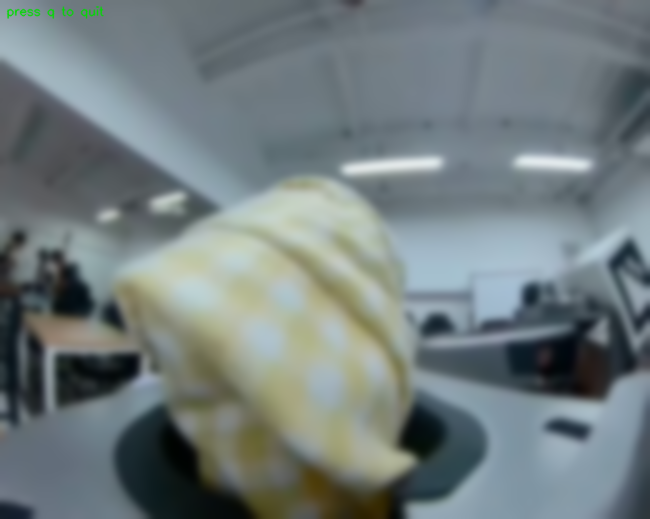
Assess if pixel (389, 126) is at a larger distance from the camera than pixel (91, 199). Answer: No.
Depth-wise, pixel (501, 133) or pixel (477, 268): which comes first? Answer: Closer: pixel (501, 133)
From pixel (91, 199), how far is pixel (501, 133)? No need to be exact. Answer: Around 771 cm, point to point.
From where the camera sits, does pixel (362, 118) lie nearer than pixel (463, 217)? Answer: Yes.
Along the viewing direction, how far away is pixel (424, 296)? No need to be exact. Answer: 346 cm, roughly.
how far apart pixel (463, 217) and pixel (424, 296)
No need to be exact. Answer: approx 144 cm
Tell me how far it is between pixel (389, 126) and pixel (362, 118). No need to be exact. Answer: About 35 cm.
